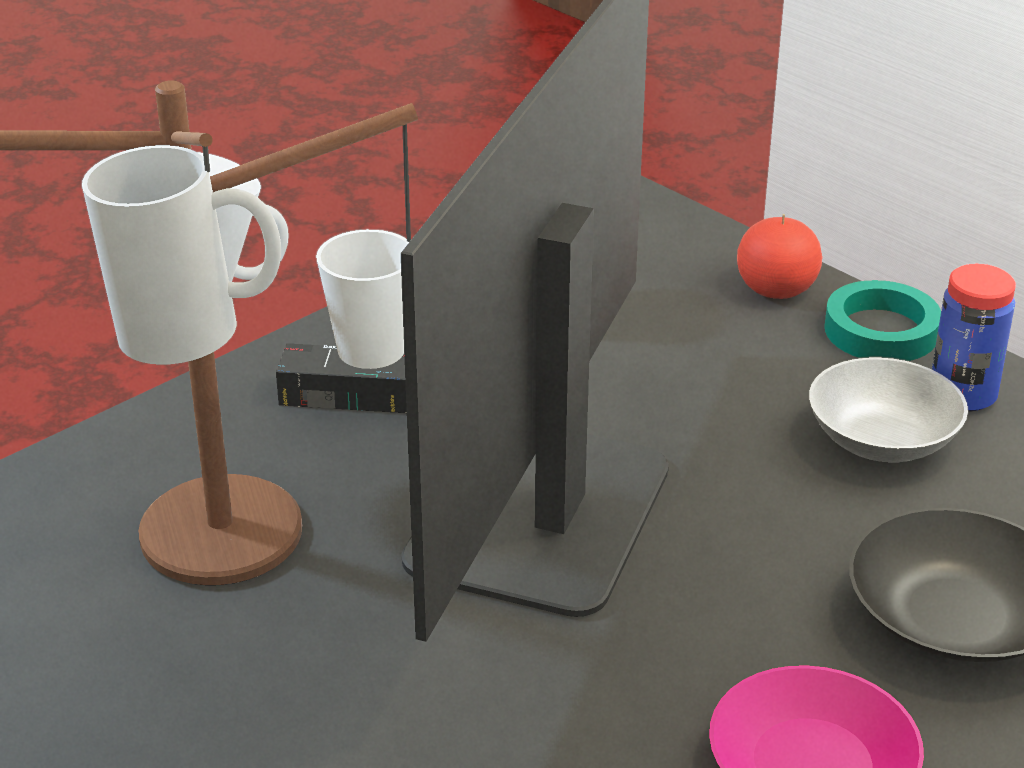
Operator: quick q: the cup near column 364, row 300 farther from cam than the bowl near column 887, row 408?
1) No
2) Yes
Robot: 1
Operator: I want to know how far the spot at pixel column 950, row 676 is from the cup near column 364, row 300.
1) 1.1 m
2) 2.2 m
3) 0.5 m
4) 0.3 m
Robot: 3
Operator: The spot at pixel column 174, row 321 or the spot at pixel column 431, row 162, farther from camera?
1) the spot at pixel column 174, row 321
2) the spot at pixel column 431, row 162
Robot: 2
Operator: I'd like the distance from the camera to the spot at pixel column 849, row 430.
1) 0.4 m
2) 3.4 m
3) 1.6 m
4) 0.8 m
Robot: 3
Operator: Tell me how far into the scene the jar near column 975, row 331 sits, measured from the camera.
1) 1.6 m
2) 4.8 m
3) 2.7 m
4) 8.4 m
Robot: 1
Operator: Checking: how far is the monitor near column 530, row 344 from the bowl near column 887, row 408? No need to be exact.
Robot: 0.4 m.
